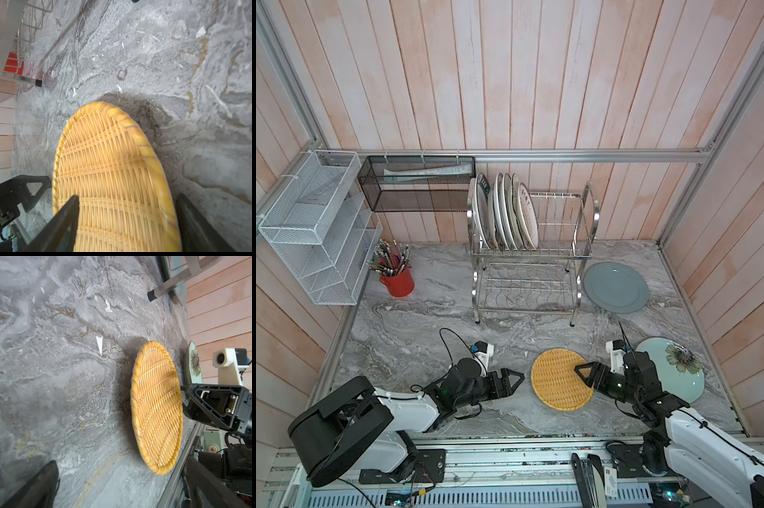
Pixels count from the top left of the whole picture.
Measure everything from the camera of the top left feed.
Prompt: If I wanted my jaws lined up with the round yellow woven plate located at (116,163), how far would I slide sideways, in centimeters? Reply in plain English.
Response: Should be 0.8 cm left.

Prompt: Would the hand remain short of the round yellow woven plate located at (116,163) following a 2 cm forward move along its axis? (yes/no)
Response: Yes

